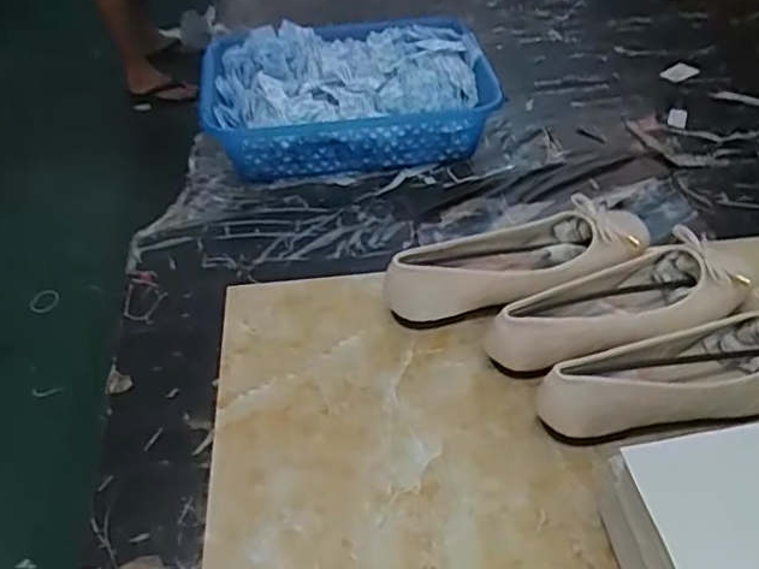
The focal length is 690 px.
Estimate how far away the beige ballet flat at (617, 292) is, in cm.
55.8
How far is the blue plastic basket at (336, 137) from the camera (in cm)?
84.5
